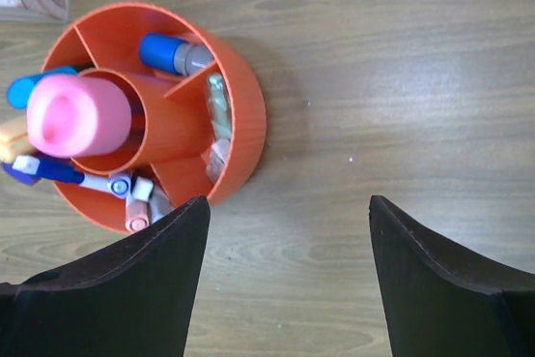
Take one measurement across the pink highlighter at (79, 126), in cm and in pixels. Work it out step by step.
Actual size ≈ 4.2 cm
Edges: (79, 74), (79, 157)
Size in pixels = 157 - 74 = 83 px
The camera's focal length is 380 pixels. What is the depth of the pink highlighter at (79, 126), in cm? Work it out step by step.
Depth = focal length * actual size / size in pixels = 380 * 4.2 / 83 = 19.2 cm
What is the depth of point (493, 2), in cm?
28.0
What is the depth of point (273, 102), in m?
0.321
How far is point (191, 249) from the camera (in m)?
0.125
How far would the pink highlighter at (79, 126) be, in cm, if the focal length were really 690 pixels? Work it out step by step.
Depth = focal length * actual size / size in pixels = 690 * 4.2 / 83 = 34.9 cm
